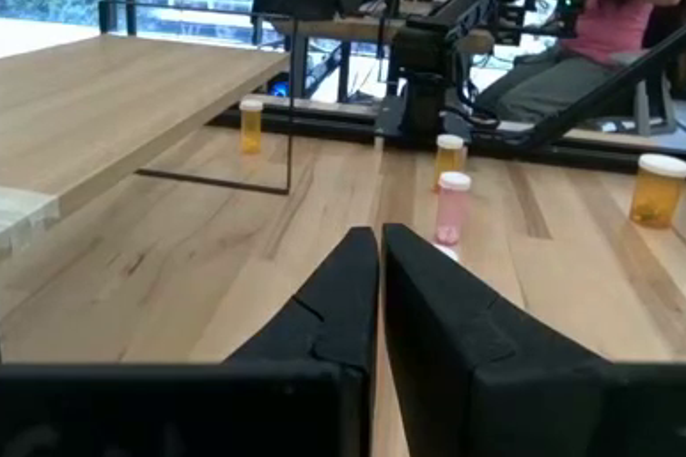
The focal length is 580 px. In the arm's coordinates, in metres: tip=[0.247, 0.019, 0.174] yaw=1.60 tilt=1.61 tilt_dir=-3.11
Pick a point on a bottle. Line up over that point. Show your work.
Bottle: at (449, 204)
Where the gripper would land: below the picture
Offset right in the picture ≈ 0.115 m
Offset up in the picture ≈ 0.377 m
Picture right, in the arm's axes = (cos(yaw), sin(yaw)) = (cos(1.60), sin(1.60)) = (-0.029, 1.000)
Picture up, in the arm's axes = (-sin(yaw), cos(yaw)) = (-1.000, -0.029)
Move = offset right · picture right + offset up · picture up = 0.115 · (-0.029, 1.000) + 0.377 · (-1.000, -0.029) = (-0.380, 0.104) m
Goal = tip + move = (0.247, 0.019) + (-0.380, 0.104) = (-0.133, 0.123) m
Length of the move = √((-0.380)² + 0.104²) = 0.394 m
Lined up already (within 0.02 m)? 0.394 ≥ 0.02, so no
